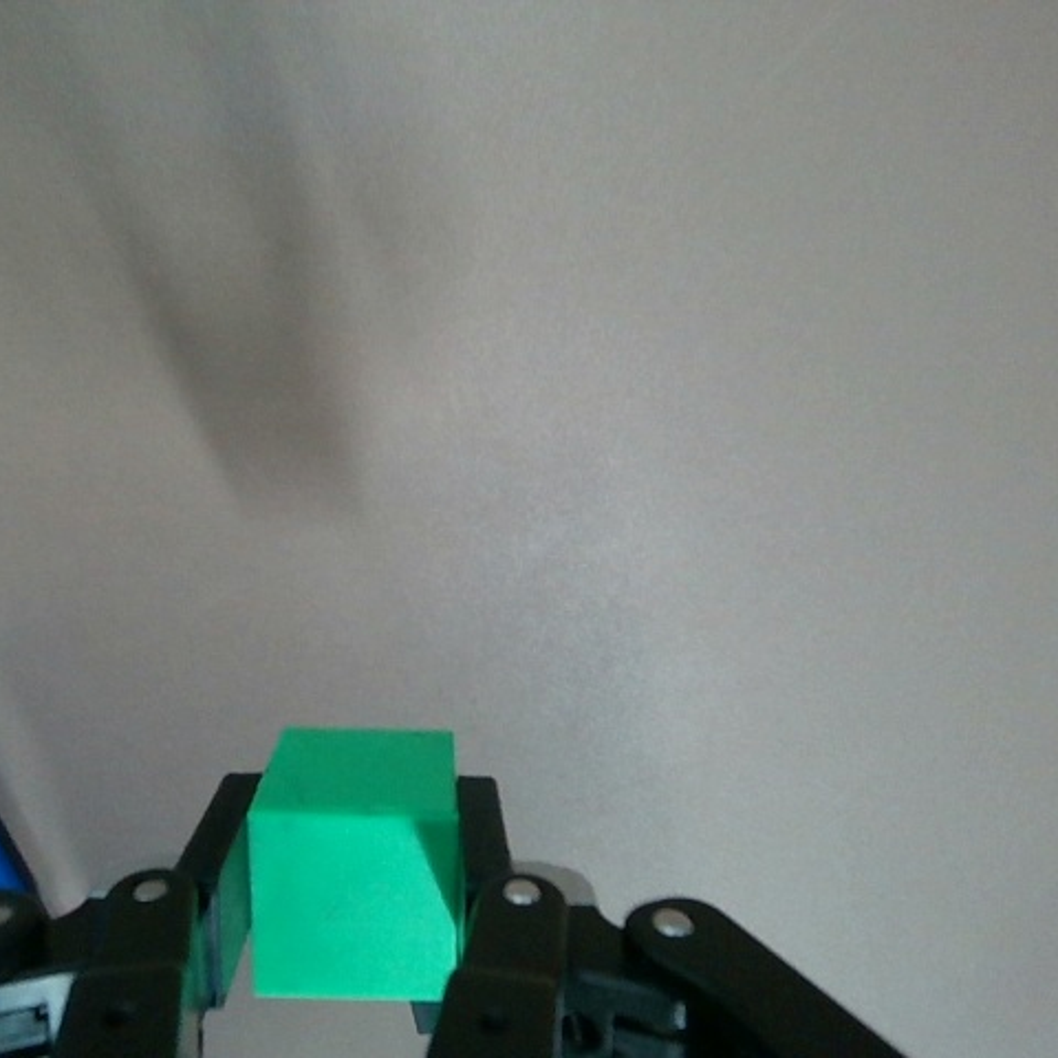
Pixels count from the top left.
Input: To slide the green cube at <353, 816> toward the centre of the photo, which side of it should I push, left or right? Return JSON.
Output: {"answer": "left"}
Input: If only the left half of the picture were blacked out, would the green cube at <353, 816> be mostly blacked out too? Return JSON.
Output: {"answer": "yes"}
